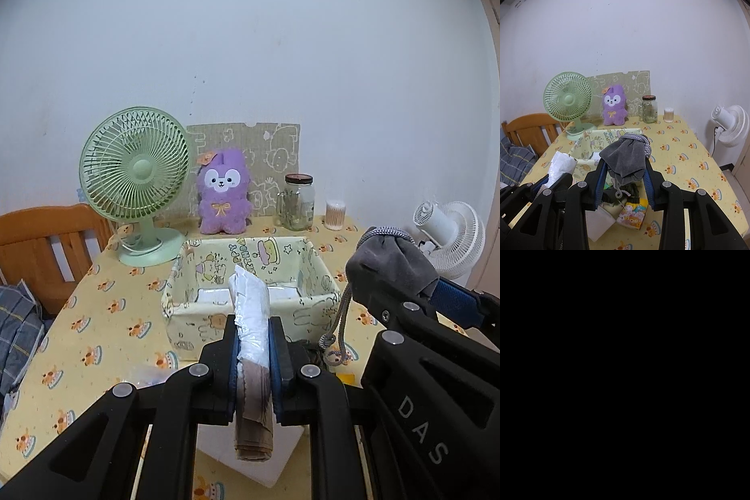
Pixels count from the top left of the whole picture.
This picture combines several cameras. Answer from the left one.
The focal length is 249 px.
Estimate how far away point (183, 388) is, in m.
0.07
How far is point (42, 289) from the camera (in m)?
0.72
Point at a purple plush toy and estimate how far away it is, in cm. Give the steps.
Position in the image: (224, 194)
Endpoints: (199, 193), (248, 190)
Span in the image = √((248 − 199)² + (193 − 190)²) = 49 px
Actual span ≈ 12.5 cm
Distance from the camera = focal length × actual span ÷ span in the image = 249 × 12.5 ÷ 49 = 63.5 cm
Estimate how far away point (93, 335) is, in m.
0.32
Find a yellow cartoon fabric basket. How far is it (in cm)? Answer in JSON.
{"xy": [313, 311], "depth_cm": 25.6}
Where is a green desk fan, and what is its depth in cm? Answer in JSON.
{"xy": [135, 174], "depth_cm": 36.7}
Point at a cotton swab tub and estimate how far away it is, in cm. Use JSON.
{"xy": [335, 214], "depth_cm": 63.1}
